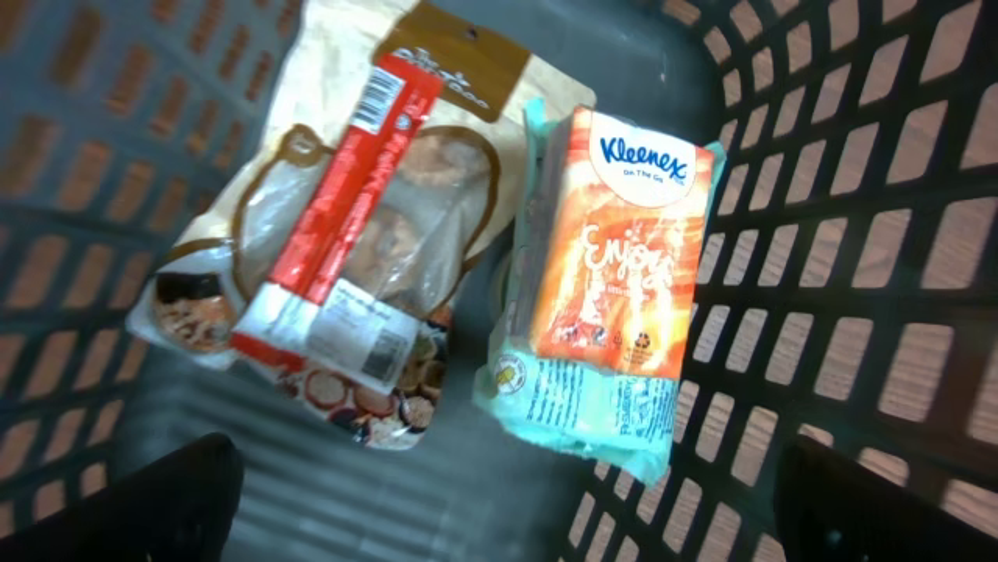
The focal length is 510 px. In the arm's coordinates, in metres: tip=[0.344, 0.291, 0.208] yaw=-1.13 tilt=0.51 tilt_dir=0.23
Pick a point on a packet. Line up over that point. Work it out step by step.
Packet: at (604, 311)
Where the gripper would land: (470, 388)
Gap right in the picture ≈ 0.037 m
Gap up in the picture ≈ 0.028 m
Picture right, in the arm's axes = (cos(yaw), sin(yaw)) = (cos(-1.13), sin(-1.13)) = (0.427, -0.904)
Picture up, in the arm's axes = (-sin(yaw), cos(yaw)) = (0.904, 0.427)
Move = gap right × picture right + gap up × picture up = 0.037 × (0.427, -0.904) + 0.028 × (0.904, 0.427) = (0.041, -0.021) m
Goal = tip + move = (0.344, 0.291) + (0.041, -0.021) = (0.385, 0.270) m
Length of the move = √(0.041² + (-0.021)²) = 0.046 m
Lined up to begin with (within 0.02 m)? 0.046 ≥ 0.02, so no
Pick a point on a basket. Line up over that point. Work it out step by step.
Basket: at (839, 88)
Where the gripper would land: (470, 388)
Gap right in the picture ≈ 0.147 m
Gap up in the picture ≈ 0.117 m
Picture right, in the arm's axes = (cos(yaw), sin(yaw)) = (cos(-1.13), sin(-1.13)) = (0.427, -0.904)
Picture up, in the arm's axes = (-sin(yaw), cos(yaw)) = (0.904, 0.427)
Move = gap right × picture right + gap up × picture up = 0.147 × (0.427, -0.904) + 0.117 × (0.904, 0.427) = (0.169, -0.083) m
Goal = tip + move = (0.344, 0.291) + (0.169, -0.083) = (0.513, 0.208) m
Length of the move = √(0.169² + (-0.083)²) = 0.188 m
Lined up to begin with (within 0.02 m)? 0.188 ≥ 0.02, so no
